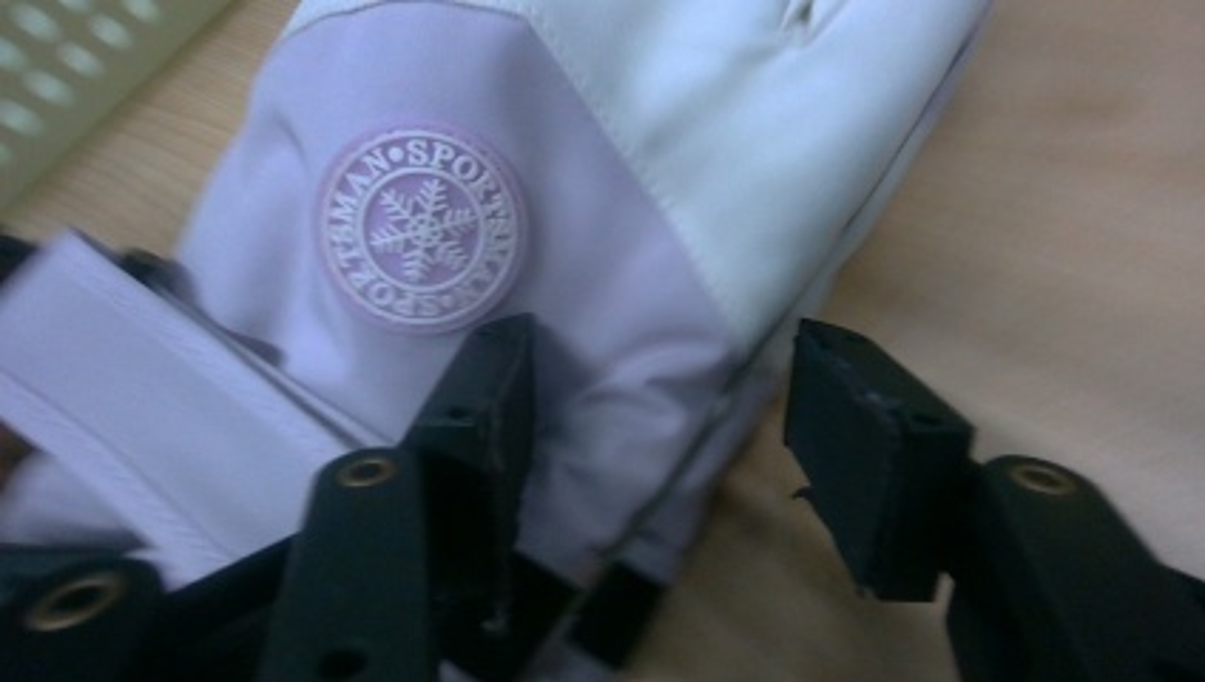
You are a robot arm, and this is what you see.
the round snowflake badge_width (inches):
1
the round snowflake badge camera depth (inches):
4
